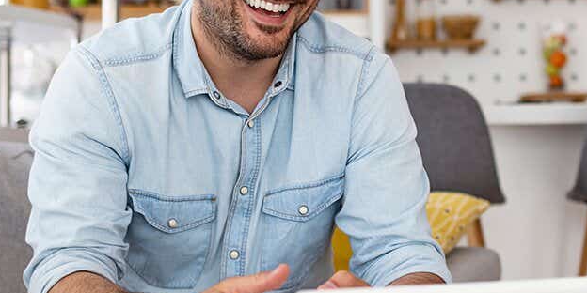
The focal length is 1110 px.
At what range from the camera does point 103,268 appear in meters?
1.35

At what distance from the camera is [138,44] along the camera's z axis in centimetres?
156

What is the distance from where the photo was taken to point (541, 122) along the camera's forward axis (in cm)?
313

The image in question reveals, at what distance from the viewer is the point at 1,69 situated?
3.10 m

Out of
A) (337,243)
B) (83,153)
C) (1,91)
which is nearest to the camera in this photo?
(83,153)

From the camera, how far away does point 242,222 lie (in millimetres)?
1555

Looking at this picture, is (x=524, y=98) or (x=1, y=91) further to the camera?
(x=524, y=98)

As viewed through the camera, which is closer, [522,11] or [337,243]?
[337,243]

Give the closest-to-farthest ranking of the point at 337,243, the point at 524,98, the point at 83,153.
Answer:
the point at 83,153 → the point at 337,243 → the point at 524,98

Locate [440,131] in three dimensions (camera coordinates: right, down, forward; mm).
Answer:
(375, -39, 2816)

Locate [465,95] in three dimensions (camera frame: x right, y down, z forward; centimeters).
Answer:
(44, -13, 285)

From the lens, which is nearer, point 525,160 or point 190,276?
point 190,276

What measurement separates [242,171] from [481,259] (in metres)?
0.84

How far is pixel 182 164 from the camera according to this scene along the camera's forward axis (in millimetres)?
1521

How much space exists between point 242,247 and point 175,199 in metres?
0.12

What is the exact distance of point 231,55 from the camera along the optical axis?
1.54 meters

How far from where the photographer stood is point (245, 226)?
1.56m

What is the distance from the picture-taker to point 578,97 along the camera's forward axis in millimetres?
5343

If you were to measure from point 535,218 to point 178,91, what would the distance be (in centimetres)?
197

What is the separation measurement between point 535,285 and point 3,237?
1.17 metres

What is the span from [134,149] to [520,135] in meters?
2.01

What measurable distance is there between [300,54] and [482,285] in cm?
85

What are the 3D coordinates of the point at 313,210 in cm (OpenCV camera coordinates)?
(3, 9, 157)
